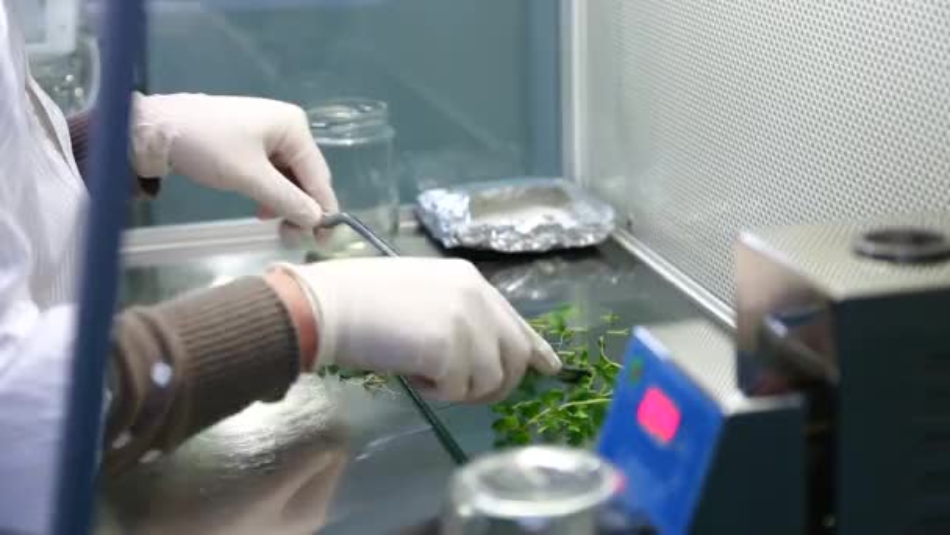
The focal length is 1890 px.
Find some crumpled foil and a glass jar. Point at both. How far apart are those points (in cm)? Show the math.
Crumpled foil: pixel (516, 215), depth ≈ 147.1 cm
Glass jar: pixel (358, 166), depth ≈ 148.7 cm
Difference in the image plane ≈ 12.9 cm
Depth difference = 148.7 - 147.1 = 1.6 cm
Total distance = sqrt(difference in the image plane^2 + depth difference^2) = sqrt(12.9^2 + 1.6^2) = 13.0 cm
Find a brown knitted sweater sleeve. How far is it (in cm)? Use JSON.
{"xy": [194, 366], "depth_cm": 97.4}
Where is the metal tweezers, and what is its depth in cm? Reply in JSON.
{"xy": [402, 380], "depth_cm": 117.6}
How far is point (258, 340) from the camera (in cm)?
99.1
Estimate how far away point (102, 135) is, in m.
0.792
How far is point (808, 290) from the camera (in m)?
0.850
